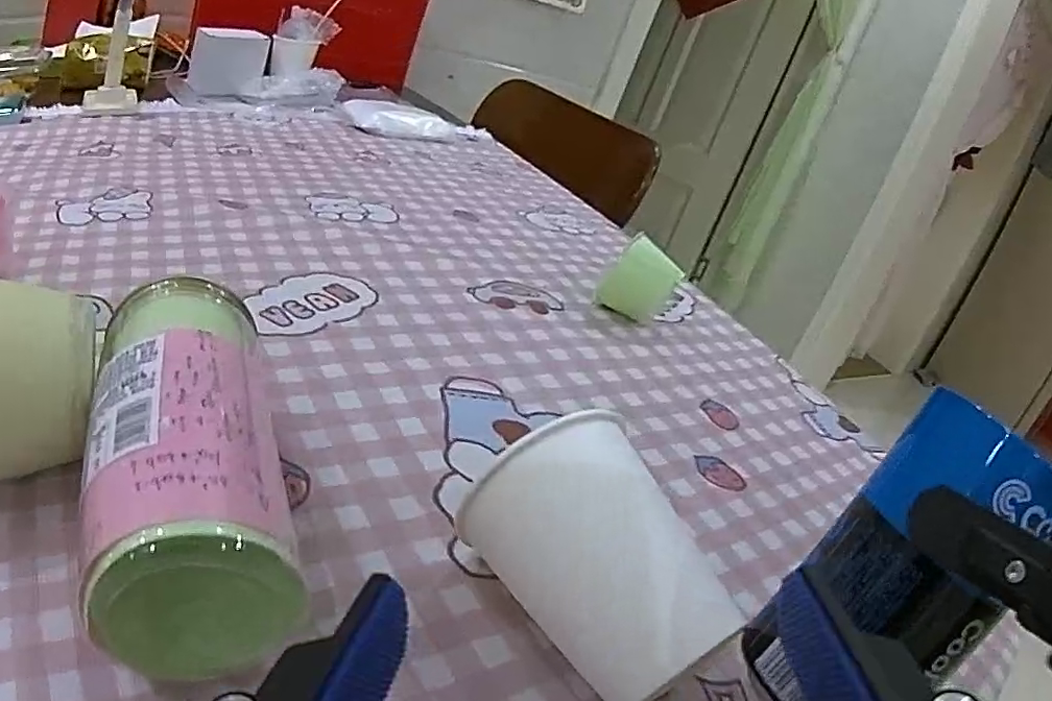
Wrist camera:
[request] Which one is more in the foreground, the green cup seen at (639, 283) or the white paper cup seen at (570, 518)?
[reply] the white paper cup
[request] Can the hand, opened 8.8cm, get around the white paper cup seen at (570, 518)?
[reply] yep
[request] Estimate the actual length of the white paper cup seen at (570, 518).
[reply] 8.6cm
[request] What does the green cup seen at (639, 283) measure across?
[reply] 4.7cm
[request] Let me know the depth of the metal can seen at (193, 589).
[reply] 13.3cm
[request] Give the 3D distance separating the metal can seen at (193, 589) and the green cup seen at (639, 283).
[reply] 37.2cm
